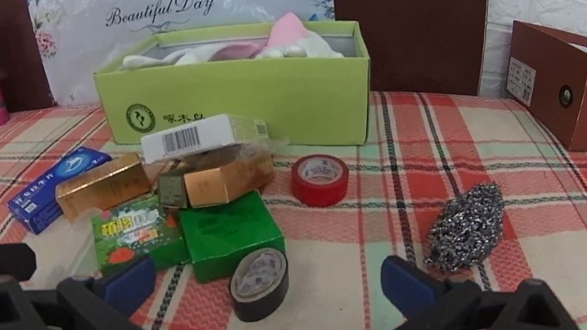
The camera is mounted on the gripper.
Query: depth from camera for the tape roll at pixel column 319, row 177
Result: 27.7 cm.
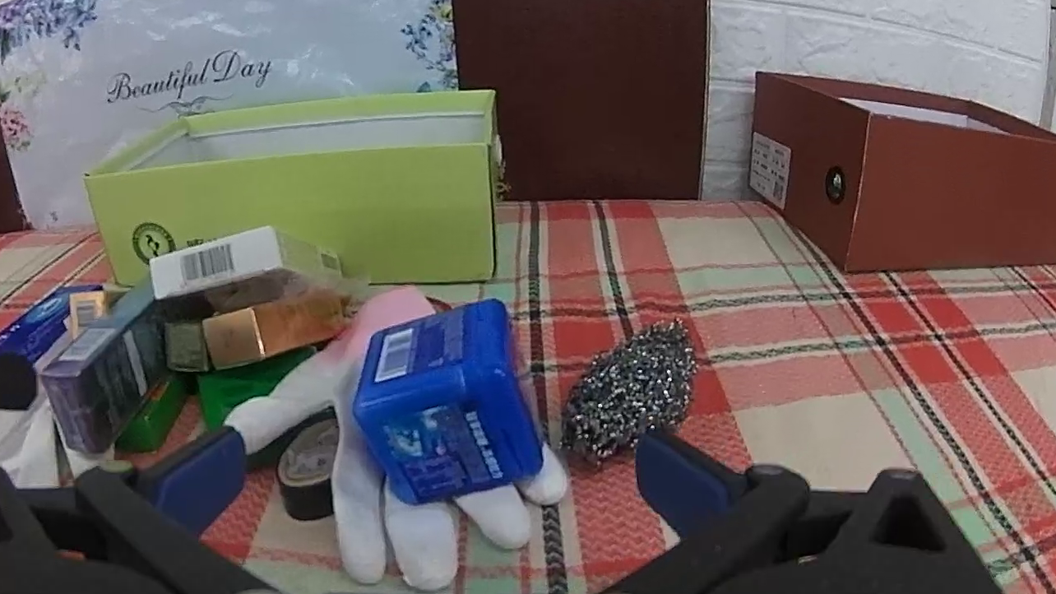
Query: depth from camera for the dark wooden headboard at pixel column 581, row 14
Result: 44.8 cm.
